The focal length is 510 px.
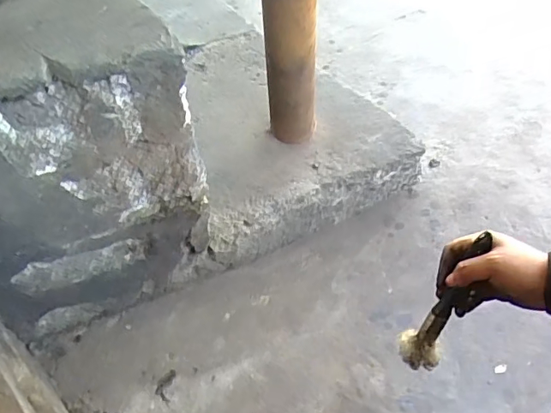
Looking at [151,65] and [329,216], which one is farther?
[329,216]

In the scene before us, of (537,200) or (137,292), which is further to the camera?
(537,200)

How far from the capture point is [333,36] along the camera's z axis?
2145 millimetres

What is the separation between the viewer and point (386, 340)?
1.36 meters

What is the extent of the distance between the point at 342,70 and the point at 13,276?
1.36 metres

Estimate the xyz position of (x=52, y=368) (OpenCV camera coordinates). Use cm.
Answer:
(-57.9, 42.3, 135.5)

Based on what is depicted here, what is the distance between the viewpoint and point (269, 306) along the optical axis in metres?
1.45

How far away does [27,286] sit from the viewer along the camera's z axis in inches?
48.34

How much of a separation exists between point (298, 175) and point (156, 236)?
462 millimetres

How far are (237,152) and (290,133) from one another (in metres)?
0.17

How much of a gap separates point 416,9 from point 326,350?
1509 millimetres

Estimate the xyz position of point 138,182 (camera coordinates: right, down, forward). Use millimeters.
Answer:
(-291, -52, 1098)

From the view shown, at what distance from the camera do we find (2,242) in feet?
3.59

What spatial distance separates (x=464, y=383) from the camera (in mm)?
1287

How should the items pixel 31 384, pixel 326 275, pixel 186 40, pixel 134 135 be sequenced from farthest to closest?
1. pixel 186 40
2. pixel 326 275
3. pixel 31 384
4. pixel 134 135

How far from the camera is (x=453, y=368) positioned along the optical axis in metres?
1.30

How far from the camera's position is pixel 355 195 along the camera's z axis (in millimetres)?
1549

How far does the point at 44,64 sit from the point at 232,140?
745mm

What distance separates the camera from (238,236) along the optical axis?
143.1 centimetres

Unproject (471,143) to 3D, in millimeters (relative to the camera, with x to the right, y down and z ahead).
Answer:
(693, -222, 1758)

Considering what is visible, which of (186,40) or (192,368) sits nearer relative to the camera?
(192,368)

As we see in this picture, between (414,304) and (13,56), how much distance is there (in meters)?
1.11

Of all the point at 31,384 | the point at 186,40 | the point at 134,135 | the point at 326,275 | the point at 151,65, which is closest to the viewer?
the point at 151,65
